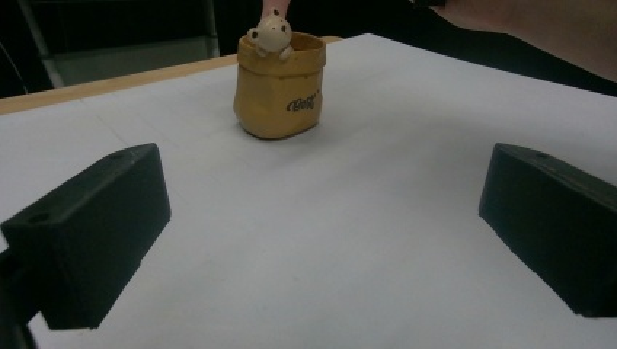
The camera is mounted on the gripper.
The z-distance from the camera to the pot at (278, 87) is 26.1 centimeters.
The z-distance from the camera to point (207, 269) is 17.5 centimeters.
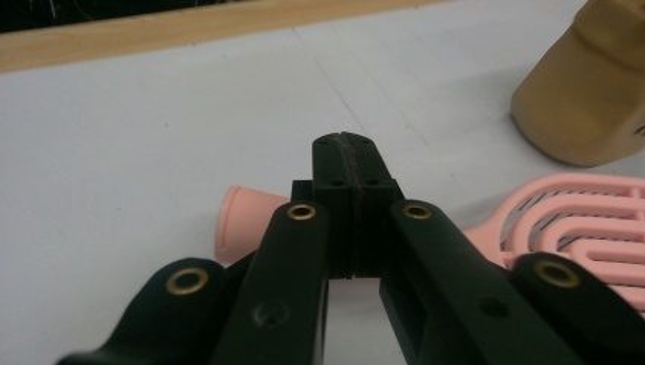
The z-distance from the camera to the cup at (587, 92) is 16.4 centimeters.
The z-distance from the camera to the brush handle at (245, 222) is 12.1 centimeters.
